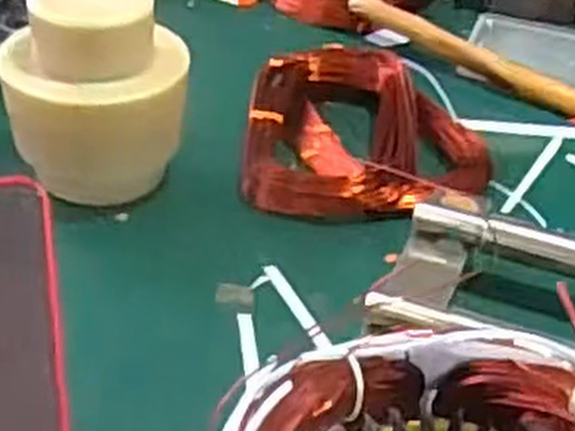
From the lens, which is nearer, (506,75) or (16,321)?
(16,321)

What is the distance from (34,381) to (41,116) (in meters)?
0.202

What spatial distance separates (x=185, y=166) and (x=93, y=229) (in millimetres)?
103

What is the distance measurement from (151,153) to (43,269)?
0.612 ft

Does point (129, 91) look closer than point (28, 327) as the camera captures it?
No

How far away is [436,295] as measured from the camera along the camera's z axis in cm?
54.8

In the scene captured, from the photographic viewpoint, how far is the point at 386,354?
295 mm

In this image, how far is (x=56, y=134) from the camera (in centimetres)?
58.8

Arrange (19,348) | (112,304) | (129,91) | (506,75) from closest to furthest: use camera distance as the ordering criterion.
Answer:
(19,348), (112,304), (129,91), (506,75)

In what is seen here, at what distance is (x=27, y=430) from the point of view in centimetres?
42.7

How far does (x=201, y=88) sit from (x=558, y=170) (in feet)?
0.918

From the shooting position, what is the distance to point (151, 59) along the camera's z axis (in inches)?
23.71

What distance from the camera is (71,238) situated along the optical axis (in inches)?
23.07

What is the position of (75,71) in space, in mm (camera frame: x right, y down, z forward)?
(-125, -85, 587)

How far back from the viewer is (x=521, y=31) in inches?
33.26

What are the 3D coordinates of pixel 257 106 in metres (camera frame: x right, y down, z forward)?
(-0.022, -0.079, 0.711)

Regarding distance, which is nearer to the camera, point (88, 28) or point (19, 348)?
point (19, 348)

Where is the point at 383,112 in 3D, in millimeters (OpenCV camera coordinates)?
(69, -75, 700)

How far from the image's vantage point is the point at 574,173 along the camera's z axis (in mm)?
675

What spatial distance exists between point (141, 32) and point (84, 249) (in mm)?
135

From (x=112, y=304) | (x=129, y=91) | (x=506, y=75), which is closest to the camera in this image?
(x=112, y=304)

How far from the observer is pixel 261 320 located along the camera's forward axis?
0.550 m

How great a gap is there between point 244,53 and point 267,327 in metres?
0.331
